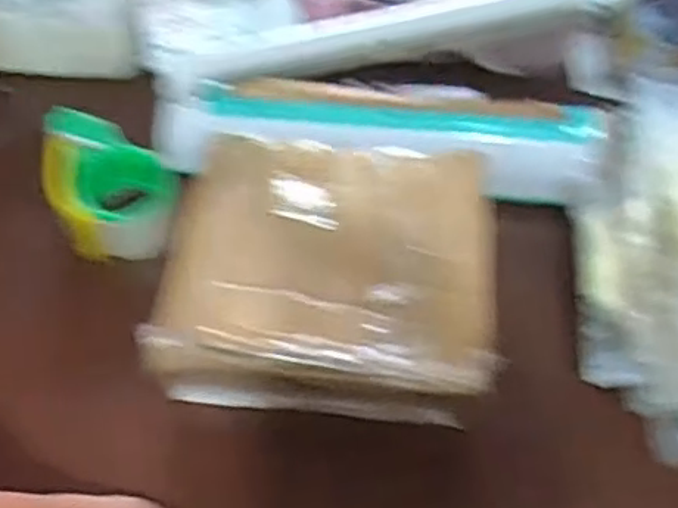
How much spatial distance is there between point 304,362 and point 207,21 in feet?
1.314

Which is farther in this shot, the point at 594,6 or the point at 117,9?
the point at 117,9

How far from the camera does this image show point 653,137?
585 mm

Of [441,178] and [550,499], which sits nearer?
[550,499]

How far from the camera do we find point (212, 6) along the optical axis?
2.699 ft

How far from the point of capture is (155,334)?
59.6 centimetres

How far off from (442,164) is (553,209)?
0.104 m

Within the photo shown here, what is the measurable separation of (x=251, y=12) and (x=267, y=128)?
0.160 meters

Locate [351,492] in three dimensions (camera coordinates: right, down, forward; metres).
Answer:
(0.010, 0.195, 0.683)

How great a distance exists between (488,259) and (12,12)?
560mm

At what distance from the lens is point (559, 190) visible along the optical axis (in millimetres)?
705

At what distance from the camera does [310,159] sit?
0.716 meters

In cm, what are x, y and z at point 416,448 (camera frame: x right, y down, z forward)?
(6.2, 15.7, 67.3)

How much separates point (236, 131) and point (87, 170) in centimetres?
13.1

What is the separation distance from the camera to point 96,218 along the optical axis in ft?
2.347

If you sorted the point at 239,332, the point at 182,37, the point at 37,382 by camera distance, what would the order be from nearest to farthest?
the point at 239,332, the point at 37,382, the point at 182,37

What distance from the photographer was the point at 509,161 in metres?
0.708

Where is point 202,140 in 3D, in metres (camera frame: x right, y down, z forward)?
(-0.117, -0.098, 0.731)

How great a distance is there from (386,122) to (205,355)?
0.270m

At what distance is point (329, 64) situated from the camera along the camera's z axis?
78.2 cm

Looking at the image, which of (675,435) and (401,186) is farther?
(401,186)

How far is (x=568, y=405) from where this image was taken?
62.2 cm

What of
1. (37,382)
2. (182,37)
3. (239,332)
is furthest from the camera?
(182,37)
